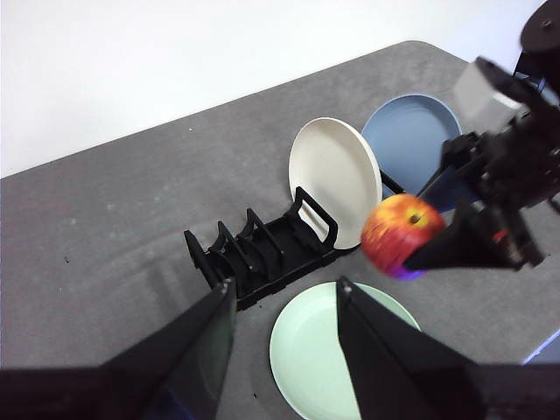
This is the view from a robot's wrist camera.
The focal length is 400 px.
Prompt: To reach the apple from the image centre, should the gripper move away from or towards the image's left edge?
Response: away from

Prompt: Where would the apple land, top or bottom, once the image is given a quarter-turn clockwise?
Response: bottom

